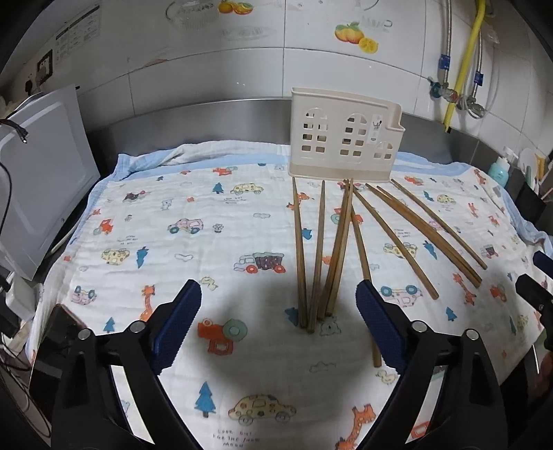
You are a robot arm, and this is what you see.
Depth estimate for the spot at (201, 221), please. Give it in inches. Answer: About 10.7 in.
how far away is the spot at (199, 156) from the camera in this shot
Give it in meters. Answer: About 0.388 m.
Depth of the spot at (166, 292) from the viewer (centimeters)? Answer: About 19.2 cm.
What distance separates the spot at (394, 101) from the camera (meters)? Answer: About 0.389 m.
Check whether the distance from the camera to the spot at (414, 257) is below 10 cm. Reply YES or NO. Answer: NO.
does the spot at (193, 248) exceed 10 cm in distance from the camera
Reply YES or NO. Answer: YES.
